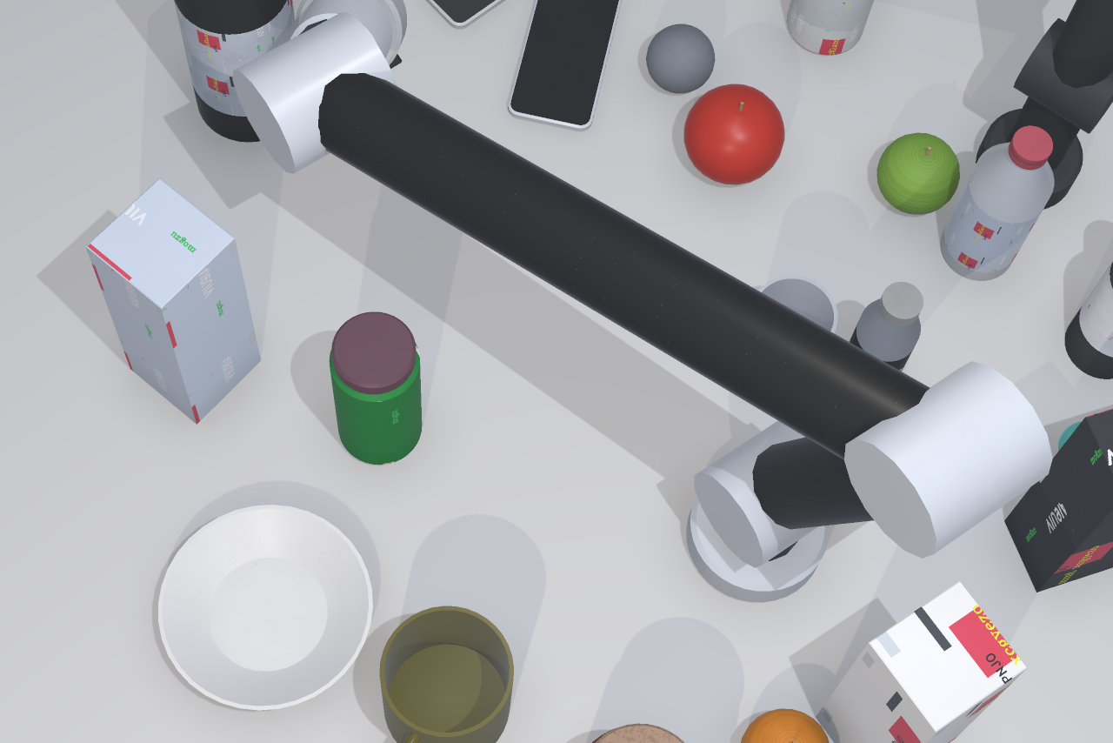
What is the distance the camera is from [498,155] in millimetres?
1229

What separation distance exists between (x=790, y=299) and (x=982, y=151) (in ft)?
0.762

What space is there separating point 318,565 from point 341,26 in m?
0.397

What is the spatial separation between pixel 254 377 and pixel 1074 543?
62.3 cm

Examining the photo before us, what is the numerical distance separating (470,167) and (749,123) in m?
0.370

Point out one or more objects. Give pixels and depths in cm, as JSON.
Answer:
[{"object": "box", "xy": [176, 299], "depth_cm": 130.0}, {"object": "ball", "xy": [680, 58], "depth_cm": 156.9}]

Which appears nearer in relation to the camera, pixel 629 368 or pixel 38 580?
pixel 38 580

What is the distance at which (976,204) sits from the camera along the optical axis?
4.839ft

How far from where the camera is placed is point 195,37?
1.454 meters

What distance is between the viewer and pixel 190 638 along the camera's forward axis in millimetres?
1393

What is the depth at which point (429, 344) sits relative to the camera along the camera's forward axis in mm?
1511

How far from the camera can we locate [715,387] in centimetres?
150.8

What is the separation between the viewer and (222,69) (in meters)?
1.479

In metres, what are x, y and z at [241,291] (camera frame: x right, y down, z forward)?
(-0.225, -0.057, 1.379)

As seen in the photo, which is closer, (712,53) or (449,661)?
(449,661)

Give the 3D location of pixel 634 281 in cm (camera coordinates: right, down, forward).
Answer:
(4.7, -5.4, 116.3)

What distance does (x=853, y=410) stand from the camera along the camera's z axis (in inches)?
43.13

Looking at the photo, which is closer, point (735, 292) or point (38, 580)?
point (735, 292)
